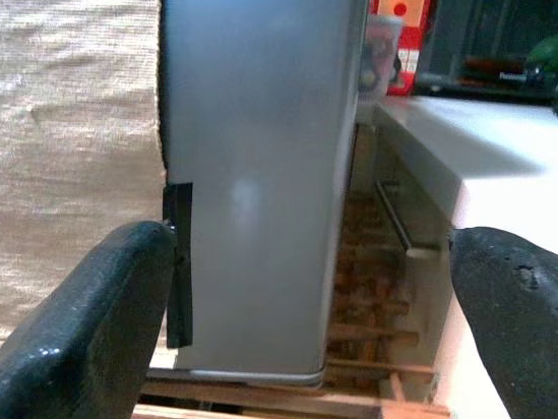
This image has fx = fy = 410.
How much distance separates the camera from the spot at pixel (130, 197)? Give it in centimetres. The depth is 25.3 cm.
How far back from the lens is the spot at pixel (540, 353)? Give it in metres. The camera is 0.069 m from the spot at pixel (540, 353).
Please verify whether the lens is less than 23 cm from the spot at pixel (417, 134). Nope.
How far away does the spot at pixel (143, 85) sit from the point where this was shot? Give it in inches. About 8.9 in.
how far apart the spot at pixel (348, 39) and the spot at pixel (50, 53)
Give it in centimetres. About 16.2 cm, straight-line.
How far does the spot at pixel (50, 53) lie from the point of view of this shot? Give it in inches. About 8.6 in.
